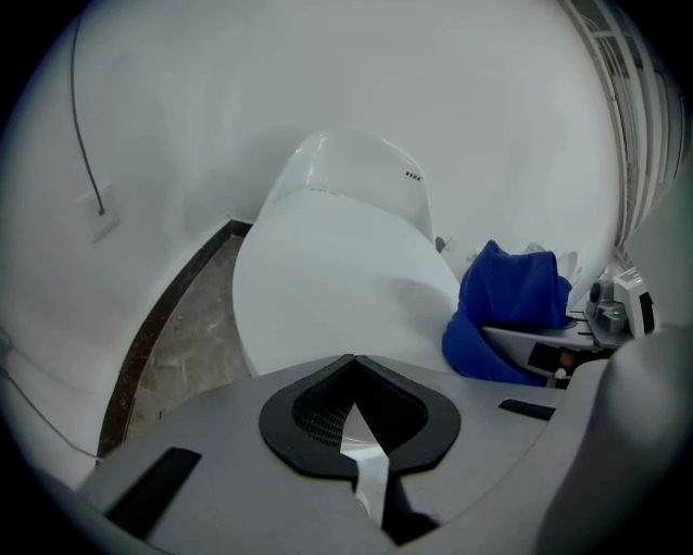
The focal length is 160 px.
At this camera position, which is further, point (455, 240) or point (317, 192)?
point (455, 240)

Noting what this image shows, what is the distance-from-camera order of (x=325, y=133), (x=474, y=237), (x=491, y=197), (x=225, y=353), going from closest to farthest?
(x=325, y=133)
(x=225, y=353)
(x=491, y=197)
(x=474, y=237)

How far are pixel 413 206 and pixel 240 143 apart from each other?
2.455 ft

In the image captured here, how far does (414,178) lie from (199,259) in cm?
84.6

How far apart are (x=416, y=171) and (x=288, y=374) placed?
0.526 m

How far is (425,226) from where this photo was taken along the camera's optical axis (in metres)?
0.422

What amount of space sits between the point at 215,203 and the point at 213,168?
0.165m

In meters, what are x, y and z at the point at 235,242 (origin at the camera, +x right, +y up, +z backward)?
(-0.602, 0.187, -0.782)

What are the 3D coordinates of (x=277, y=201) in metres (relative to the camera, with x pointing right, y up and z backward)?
(-0.129, 0.142, -0.278)

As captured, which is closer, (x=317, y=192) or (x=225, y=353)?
(x=317, y=192)

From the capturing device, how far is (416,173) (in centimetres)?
39.6

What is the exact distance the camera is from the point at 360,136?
13.11 inches

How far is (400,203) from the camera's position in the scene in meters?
0.428

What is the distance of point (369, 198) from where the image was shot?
1.351 feet

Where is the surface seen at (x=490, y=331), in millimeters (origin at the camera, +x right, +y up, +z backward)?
(130, -50, -116)

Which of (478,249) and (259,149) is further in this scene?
(478,249)

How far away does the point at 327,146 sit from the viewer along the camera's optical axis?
1.081 feet

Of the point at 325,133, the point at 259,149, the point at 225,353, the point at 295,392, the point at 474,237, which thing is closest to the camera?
the point at 295,392

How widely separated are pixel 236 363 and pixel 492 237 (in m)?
1.510

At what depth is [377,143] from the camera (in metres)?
0.351

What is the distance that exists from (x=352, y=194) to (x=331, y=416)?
17.21 inches

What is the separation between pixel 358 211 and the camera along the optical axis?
330 millimetres

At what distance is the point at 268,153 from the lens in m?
0.561
